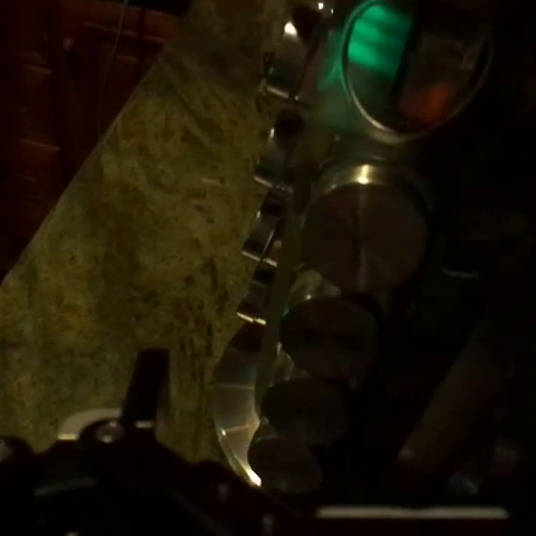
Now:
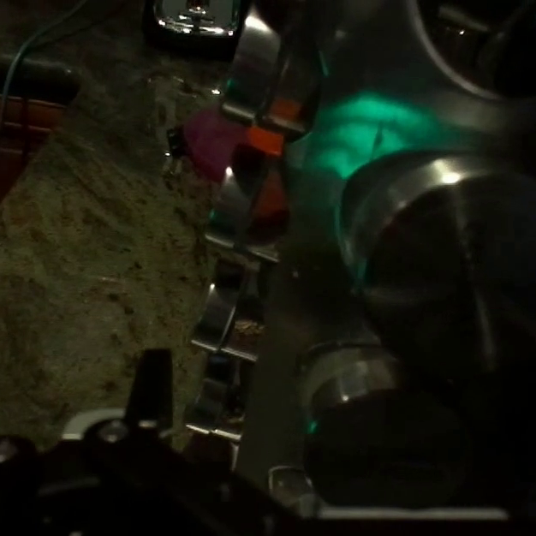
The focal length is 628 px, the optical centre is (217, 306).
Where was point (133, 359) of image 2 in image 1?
[209, 259]
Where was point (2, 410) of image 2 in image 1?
[108, 289]
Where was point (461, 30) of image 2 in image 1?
[376, 89]
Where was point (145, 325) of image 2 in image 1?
[222, 234]
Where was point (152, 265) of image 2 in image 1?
[235, 182]
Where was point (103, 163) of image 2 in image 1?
[204, 84]
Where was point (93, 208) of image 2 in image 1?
[191, 127]
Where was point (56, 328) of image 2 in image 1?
[151, 229]
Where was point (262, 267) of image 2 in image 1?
[294, 203]
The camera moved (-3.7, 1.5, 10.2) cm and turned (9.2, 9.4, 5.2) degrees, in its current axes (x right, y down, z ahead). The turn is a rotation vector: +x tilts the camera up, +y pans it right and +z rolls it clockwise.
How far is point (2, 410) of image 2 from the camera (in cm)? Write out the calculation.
Match in image 1: (108, 289)
Lens distortion: small
Corrected for the turn = (108, 289) rotated by (-9.2, -9.4, -5.2) degrees = (0, 407)
Shift in y = 407 - 410 = -3 px, too small to triangulate
Depth ≈ 38.3 cm
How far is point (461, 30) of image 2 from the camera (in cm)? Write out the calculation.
Match in image 1: (376, 89)
Lens distortion: small
Corrected for the turn = (376, 89) rotated by (-9.2, -9.4, -5.2) degrees = (251, 193)
Shift in x = 251 - 461 = -210 px
Pixels from centre = 251 - 217 = 34 px
Depth = (focal length × move right - pixels from centre × move ahead) / shift = (628 × (-3.7) - 34 × 10.2) / (-210) = (-2323.6 - 346.8) / (-210) = -2670.4 / (-210) = 12.7 cm
